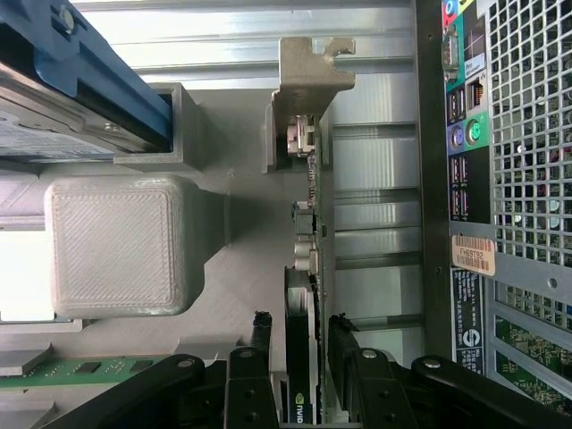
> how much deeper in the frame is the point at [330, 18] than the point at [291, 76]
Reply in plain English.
It's 12.5 centimeters farther away.
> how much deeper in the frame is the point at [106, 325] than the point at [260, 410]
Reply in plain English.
It's 13.3 centimeters farther away.
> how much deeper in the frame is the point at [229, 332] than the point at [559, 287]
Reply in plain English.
It's 8.4 centimeters farther away.
